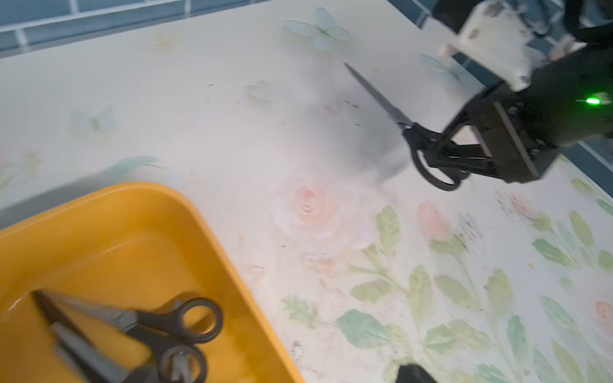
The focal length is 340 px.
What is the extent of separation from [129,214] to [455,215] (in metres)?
0.358

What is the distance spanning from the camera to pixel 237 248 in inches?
12.12

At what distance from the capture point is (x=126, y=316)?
245mm

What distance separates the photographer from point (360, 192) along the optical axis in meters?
0.389

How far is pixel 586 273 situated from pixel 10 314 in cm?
59.7

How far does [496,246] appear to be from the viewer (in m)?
0.421

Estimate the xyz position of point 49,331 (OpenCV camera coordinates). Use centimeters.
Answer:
(-18.3, 9.3, 22.9)

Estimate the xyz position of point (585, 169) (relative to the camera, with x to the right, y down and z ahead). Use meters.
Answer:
(0.442, -0.036, 0.579)

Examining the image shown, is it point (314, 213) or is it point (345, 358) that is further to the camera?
point (314, 213)

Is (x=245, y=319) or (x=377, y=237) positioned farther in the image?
(x=377, y=237)

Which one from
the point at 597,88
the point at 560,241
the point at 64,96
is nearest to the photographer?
the point at 597,88

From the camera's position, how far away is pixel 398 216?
15.38 inches

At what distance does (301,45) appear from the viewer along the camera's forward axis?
492mm

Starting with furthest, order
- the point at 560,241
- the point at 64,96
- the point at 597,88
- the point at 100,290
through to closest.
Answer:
the point at 560,241 > the point at 64,96 > the point at 100,290 > the point at 597,88

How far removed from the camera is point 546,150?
0.834ft

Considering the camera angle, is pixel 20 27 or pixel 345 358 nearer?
pixel 345 358

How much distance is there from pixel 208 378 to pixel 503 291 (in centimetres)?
32.0

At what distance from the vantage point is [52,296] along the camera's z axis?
0.237 metres

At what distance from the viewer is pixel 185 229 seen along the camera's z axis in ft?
0.849

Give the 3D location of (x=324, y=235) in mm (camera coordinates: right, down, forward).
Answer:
(16, 42, 346)

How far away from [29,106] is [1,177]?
3.05 inches

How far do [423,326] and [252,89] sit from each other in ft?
1.006

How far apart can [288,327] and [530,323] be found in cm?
26.7
